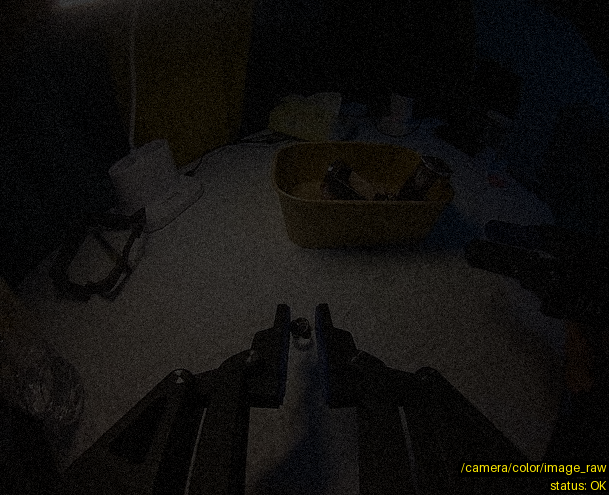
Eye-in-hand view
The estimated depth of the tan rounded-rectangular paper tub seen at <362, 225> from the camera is 0.18 m.
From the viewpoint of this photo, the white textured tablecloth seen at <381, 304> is 0.17 m away.
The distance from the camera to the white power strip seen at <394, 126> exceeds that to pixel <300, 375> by 0.28 m.
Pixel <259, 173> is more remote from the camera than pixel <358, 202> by 0.14 m.
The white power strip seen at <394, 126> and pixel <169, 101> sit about 0.42 m from each other.
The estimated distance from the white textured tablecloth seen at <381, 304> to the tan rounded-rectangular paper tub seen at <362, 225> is 0.06 m.
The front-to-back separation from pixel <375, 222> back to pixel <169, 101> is 0.07 m.
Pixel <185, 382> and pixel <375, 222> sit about 0.16 m from each other.
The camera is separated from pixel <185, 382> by 0.06 m.
